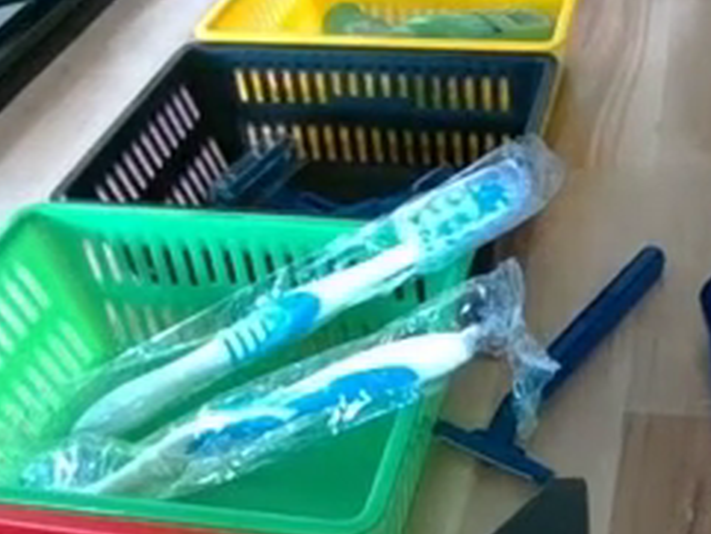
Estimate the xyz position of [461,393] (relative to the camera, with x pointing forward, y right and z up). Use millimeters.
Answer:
(315, 35, -42)

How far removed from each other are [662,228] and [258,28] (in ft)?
0.695

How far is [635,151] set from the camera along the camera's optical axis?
40.6cm

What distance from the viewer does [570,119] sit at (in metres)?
0.436

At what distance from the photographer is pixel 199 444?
26.4 cm

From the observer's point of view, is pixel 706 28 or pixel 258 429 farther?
pixel 706 28

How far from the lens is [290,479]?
11.82 inches

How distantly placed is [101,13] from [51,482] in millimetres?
372

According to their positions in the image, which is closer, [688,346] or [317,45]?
[688,346]

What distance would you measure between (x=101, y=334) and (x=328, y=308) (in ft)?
0.360

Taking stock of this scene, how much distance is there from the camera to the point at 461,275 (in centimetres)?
27.2

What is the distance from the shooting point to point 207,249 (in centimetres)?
32.5

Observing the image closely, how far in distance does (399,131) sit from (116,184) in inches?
4.33

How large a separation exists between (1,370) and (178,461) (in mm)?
82

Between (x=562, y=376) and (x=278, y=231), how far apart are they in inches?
3.93

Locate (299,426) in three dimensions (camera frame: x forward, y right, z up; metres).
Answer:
(0.249, -0.013, -0.041)

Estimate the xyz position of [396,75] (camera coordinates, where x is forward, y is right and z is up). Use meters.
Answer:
(0.394, 0.018, 0.075)

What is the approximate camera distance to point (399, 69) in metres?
0.393

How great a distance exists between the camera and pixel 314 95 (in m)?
0.411

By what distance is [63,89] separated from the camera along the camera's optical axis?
0.534 metres

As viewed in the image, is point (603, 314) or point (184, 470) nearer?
point (184, 470)

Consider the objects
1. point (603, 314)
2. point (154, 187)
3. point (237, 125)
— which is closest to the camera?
point (603, 314)

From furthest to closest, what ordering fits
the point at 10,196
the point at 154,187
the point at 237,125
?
the point at 10,196 → the point at 237,125 → the point at 154,187
